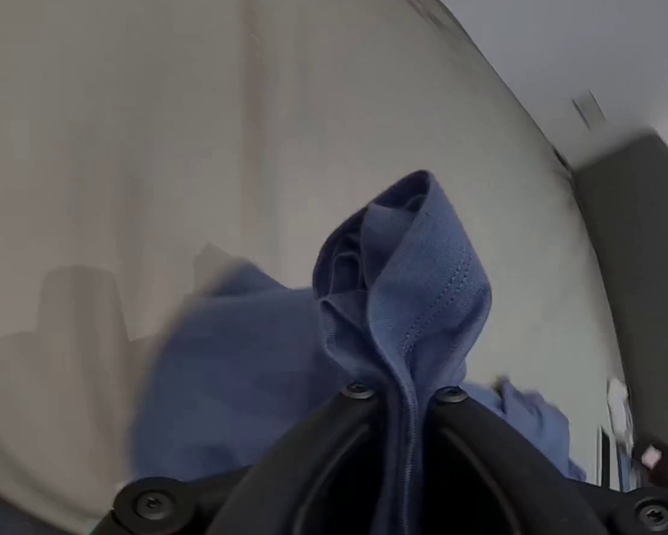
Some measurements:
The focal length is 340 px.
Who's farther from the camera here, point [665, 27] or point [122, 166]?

For point [665, 27] versus point [122, 166], the deeper object is point [665, 27].

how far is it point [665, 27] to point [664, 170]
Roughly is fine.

As the crow flies, point [665, 27] to point [664, 170] is 25 inches.

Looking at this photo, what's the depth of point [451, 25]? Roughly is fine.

The distance between the lens and point [451, 25] is 42 inches.

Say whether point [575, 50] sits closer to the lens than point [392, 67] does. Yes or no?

no

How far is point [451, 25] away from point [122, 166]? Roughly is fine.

distance from point [451, 25] to point [122, 166] is roughly 54 inches

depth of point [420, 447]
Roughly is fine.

Point [420, 447] lies at roughly 3 inches from the camera.

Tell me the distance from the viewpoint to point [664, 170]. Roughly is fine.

Point [664, 170] is at a depth of 33 inches.

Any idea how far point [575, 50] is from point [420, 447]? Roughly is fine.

Between point [575, 50] and point [420, 447], the distance is 61 inches.

